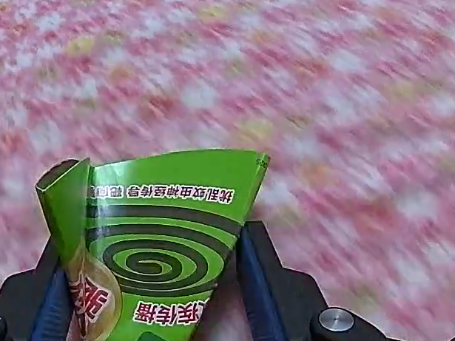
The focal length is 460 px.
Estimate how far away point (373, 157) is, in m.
0.14
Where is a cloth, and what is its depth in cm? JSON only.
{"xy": [277, 23], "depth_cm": 19.3}
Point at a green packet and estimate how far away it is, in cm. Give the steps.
Position in the image: (146, 233)
Endpoints: (37, 185), (223, 270)
Size in pixels = √((223 − 37)² + (270 − 185)²) = 205 px
Physical size ≈ 5.0 cm
Depth = focal length × physical size / size in pixels = 460 × 5.0 / 205 = 11.2 cm
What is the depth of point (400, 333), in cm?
10.6
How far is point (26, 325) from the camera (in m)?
0.08
